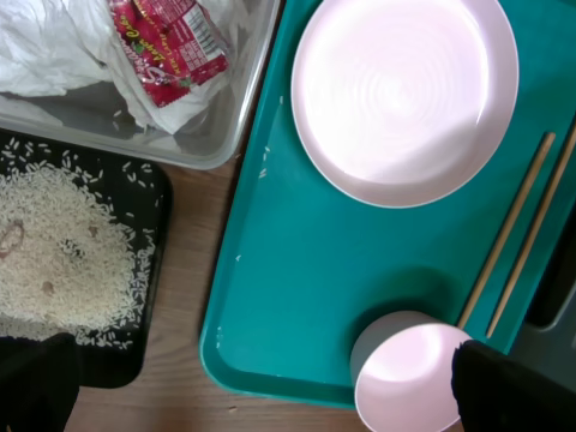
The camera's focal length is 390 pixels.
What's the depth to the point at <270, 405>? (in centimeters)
The point at <270, 405> sits about 38.1 centimeters away.

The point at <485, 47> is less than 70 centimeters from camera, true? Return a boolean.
True

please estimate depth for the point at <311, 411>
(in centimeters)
Close to 39.2 centimeters.

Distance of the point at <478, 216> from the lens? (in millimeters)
It's roughly 369 millimeters from the lens.

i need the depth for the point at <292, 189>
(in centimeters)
Its depth is about 33.0 centimeters.

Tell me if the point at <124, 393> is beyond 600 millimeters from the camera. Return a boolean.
False

